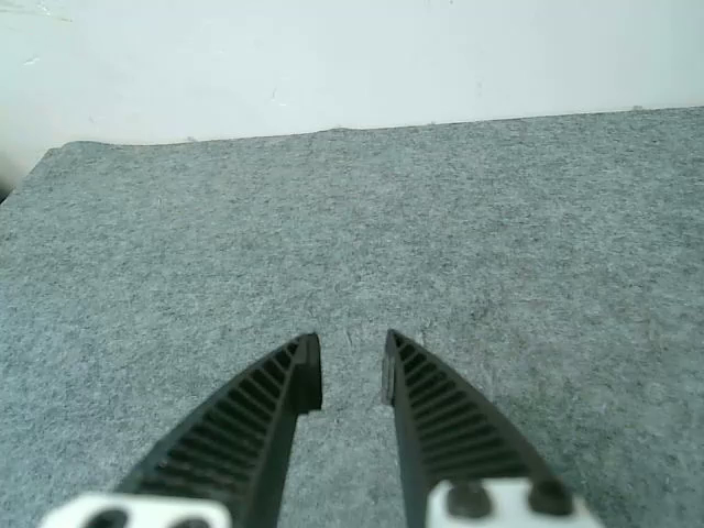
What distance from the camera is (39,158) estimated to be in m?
0.528

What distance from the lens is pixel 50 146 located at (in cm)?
51.7

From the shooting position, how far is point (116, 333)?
0.334m

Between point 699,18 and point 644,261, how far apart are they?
0.213m

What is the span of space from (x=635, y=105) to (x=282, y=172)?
0.327 m

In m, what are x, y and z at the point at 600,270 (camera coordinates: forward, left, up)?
(0.350, -0.179, -0.007)

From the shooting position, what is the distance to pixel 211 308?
0.348m

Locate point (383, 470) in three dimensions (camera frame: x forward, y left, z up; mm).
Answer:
(276, -22, -115)

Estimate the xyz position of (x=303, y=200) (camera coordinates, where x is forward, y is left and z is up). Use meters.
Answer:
(0.402, 0.032, 0.048)

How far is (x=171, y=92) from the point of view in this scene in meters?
0.462

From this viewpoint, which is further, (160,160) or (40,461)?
(160,160)

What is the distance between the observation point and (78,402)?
0.995 feet

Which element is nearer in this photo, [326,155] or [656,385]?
[656,385]

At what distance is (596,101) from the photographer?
45.6 cm

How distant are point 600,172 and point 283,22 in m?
0.287

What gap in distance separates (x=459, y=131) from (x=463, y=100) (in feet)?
0.104

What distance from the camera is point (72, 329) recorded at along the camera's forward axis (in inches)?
13.29

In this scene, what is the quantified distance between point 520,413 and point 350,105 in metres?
0.306

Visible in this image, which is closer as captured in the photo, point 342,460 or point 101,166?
point 342,460

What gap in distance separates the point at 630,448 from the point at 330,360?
0.558ft

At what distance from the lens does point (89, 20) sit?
41.7 centimetres
